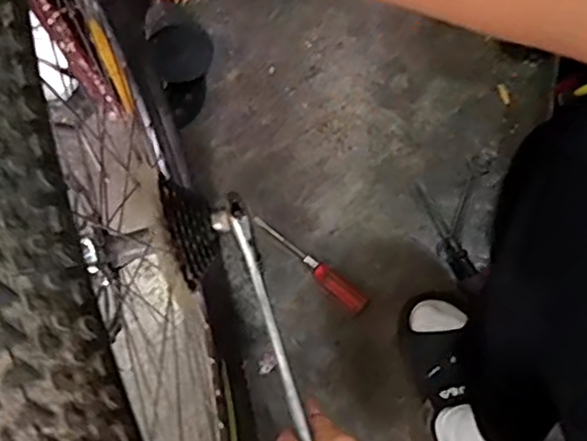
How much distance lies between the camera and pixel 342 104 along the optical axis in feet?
3.130

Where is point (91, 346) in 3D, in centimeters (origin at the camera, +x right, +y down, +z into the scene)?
(-7.9, 4.9, 24.4)

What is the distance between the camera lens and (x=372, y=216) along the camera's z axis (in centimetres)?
92.0

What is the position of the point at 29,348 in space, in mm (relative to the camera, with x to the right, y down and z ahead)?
(-97, 47, 229)

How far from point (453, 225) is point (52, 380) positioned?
73.5 centimetres

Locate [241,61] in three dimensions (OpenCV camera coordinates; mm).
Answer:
(-81, -245, 981)

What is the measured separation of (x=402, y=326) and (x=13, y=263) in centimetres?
69.8

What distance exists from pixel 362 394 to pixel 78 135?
556 millimetres

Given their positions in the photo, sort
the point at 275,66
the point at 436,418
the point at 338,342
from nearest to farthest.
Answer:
the point at 436,418
the point at 338,342
the point at 275,66

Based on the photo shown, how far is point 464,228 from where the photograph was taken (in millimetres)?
900

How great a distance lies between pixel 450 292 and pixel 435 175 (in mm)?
173

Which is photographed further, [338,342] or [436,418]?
[338,342]

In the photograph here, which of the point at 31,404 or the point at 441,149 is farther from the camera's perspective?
the point at 441,149

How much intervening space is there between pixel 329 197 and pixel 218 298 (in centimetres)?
22.2

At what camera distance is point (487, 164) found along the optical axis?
0.913 meters

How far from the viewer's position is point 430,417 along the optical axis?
30.44 inches

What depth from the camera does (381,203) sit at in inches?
36.50

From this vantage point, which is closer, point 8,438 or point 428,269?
point 8,438

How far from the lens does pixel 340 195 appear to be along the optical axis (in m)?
0.923

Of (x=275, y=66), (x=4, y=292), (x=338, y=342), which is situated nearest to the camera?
(x=4, y=292)

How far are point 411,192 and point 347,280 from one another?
0.537ft

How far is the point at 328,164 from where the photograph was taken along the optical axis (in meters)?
0.932

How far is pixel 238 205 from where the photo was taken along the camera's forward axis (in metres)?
0.536
